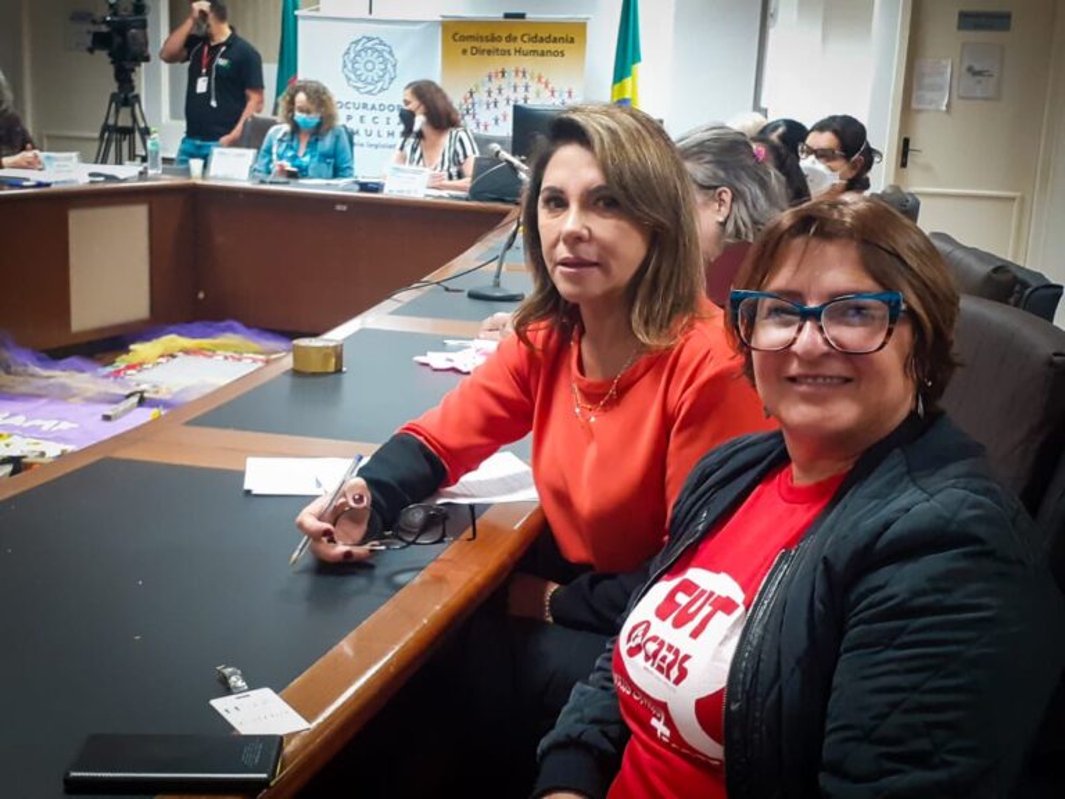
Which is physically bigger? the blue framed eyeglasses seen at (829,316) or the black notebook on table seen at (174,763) black notebook on table
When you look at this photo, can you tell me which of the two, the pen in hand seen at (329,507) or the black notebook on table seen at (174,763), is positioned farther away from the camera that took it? pen in hand
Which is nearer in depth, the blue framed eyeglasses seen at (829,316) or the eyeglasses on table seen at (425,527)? blue framed eyeglasses
